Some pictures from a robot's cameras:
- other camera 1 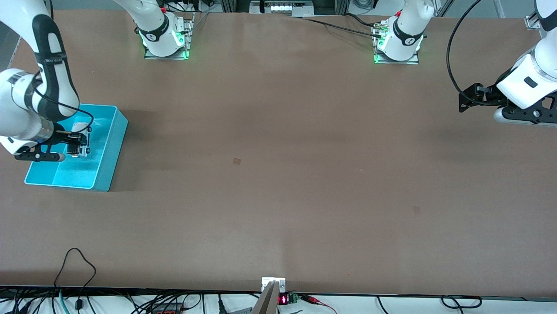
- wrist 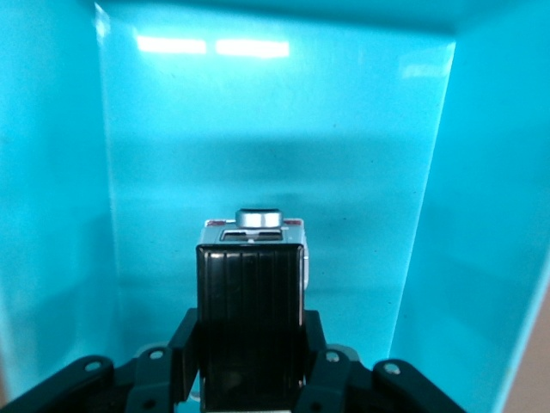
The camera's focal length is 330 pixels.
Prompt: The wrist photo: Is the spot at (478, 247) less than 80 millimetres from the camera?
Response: no

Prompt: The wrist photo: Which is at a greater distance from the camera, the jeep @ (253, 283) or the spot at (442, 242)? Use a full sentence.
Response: Of the jeep @ (253, 283) and the spot at (442, 242), the camera is farther from the spot at (442, 242).

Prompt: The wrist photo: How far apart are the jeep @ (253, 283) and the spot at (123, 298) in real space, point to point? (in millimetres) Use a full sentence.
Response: distance from the jeep @ (253, 283) to the spot at (123, 298) is roughly 152 millimetres

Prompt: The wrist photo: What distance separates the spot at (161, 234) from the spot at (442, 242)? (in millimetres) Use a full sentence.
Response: Measured in 3D, the distance from the spot at (161, 234) to the spot at (442, 242) is 190 millimetres.

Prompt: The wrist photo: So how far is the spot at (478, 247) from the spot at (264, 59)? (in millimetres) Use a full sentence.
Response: The estimated distance from the spot at (264, 59) to the spot at (478, 247) is 169 millimetres.

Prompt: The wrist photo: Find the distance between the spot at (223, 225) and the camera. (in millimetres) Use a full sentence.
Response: The camera depth at the spot at (223, 225) is 151 millimetres.

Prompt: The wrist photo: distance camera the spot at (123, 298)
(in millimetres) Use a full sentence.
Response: The spot at (123, 298) is at a depth of 241 millimetres.

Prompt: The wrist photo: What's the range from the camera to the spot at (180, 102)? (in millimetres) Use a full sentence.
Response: The spot at (180, 102) is at a depth of 207 millimetres.

